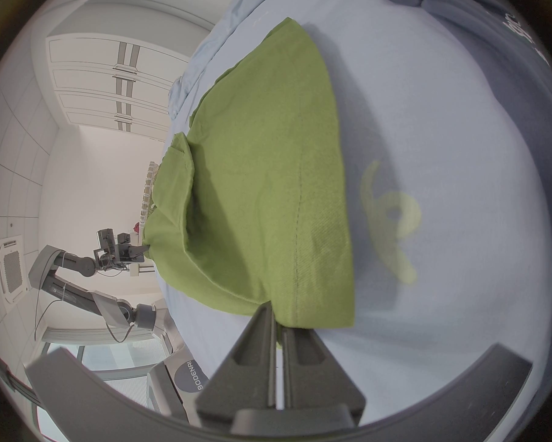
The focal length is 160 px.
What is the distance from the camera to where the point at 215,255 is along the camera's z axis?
0.13 m

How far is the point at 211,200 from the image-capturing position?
14.7 cm

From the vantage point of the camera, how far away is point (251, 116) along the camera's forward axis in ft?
0.36

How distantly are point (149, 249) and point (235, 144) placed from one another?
0.37 meters

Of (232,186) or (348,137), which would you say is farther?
(232,186)

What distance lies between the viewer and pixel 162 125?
150.9 centimetres

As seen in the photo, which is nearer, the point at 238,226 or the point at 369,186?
the point at 369,186

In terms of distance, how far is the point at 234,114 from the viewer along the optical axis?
0.12 metres

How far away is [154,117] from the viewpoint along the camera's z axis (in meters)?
1.34

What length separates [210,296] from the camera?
0.13m

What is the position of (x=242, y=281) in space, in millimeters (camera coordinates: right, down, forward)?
(-24, 44, 109)

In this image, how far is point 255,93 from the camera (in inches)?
4.23

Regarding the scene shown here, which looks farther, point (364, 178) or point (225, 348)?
point (225, 348)

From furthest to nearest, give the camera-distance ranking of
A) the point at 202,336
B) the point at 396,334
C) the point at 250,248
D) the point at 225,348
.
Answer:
the point at 202,336 → the point at 225,348 → the point at 250,248 → the point at 396,334

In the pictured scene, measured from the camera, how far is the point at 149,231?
293mm

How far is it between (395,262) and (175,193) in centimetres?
24.6

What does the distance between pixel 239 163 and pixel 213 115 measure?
0.09 m

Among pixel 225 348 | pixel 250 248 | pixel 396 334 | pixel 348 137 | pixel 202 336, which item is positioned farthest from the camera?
pixel 202 336

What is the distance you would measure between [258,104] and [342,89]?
0.212 feet

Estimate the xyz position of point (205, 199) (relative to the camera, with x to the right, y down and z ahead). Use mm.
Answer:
(-74, -23, 157)

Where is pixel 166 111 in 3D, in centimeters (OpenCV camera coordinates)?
(-119.0, -118.8, 128.9)

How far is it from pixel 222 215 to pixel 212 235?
0.075ft

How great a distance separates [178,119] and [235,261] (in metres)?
0.84
